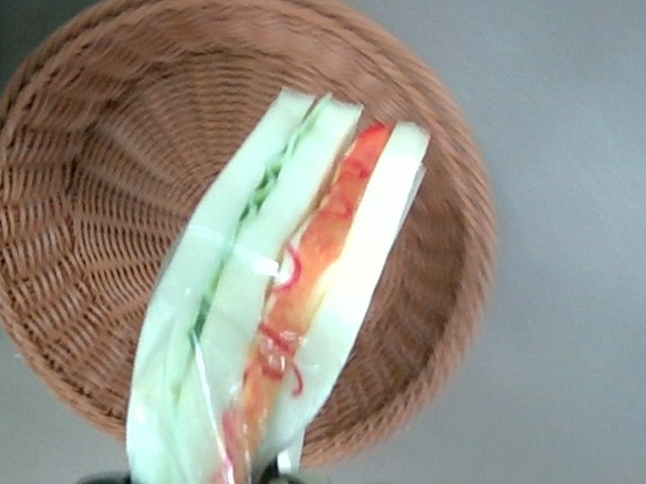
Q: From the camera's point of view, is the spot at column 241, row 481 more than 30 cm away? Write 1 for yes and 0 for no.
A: 0
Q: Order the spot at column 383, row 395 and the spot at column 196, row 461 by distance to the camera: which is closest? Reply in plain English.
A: The spot at column 196, row 461 is closest.
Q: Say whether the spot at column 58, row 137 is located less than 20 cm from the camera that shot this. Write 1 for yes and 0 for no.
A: 0
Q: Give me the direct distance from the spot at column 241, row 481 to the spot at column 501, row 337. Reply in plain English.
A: ~30.3 cm
